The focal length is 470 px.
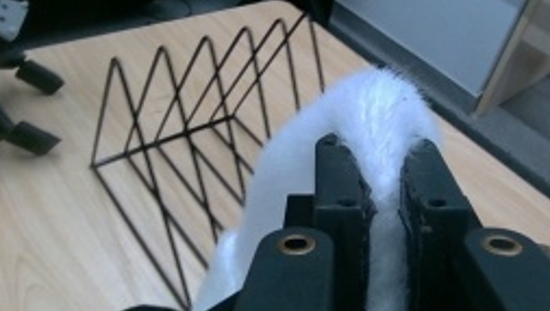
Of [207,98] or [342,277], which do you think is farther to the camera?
[207,98]

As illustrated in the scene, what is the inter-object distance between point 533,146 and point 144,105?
4.622 feet

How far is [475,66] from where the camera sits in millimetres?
1524

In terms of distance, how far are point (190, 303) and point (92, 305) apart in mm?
70

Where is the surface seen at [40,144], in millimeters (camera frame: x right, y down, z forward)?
(-209, -10, 453)

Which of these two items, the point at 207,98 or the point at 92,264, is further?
the point at 207,98

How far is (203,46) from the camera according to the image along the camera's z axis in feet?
2.08

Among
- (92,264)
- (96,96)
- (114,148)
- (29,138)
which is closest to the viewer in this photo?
(92,264)

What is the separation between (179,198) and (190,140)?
0.08m

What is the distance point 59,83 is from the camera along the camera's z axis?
529 millimetres

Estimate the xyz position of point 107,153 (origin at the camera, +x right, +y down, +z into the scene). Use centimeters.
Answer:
(-16.2, -0.3, 48.7)

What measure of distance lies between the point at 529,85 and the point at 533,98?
0.245 ft

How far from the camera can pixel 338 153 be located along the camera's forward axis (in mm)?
103

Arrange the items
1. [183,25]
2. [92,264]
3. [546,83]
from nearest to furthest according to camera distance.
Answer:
[92,264] < [183,25] < [546,83]

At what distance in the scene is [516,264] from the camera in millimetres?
62

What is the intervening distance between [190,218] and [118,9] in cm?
147.3

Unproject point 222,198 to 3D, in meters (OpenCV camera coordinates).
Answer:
(-0.047, 0.041, 0.456)

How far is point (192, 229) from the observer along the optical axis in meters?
0.43

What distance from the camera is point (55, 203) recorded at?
437 millimetres

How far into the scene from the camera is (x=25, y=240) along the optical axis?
1.342 ft

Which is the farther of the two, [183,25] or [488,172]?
[183,25]

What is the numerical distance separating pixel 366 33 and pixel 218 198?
5.059ft

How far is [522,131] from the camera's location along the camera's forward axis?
156.4 cm
